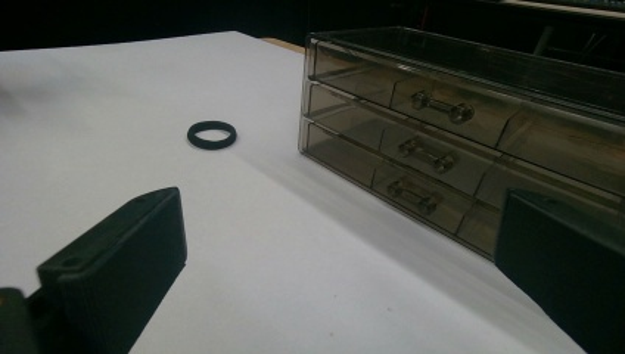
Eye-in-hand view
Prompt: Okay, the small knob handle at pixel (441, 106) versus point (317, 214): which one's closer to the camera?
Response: small knob handle at pixel (441, 106)

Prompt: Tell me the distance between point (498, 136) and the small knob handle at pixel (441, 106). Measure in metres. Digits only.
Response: 0.036

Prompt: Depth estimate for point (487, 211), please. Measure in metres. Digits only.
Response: 0.196

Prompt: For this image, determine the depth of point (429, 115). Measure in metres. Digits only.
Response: 0.201

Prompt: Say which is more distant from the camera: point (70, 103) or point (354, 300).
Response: point (70, 103)

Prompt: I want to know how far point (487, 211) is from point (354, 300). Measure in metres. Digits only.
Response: 0.099

